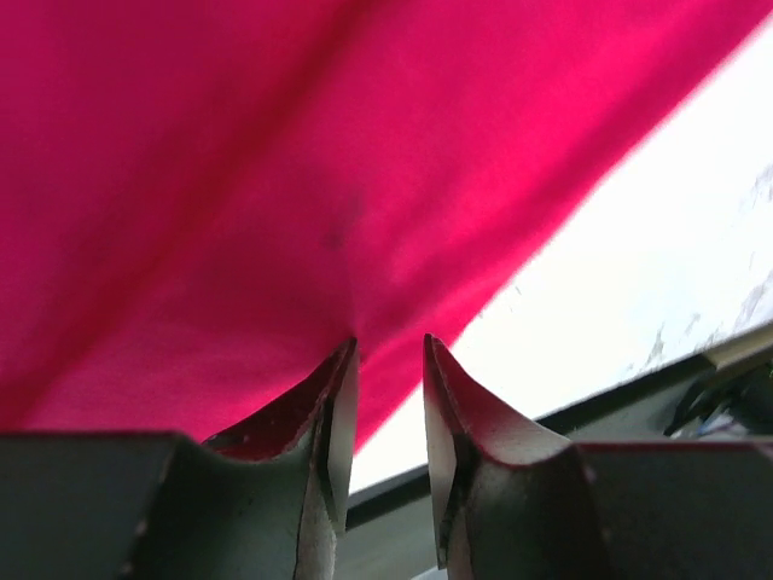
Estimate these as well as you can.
The distance separating the red cloth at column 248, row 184 from the fingertips is 70 mm.
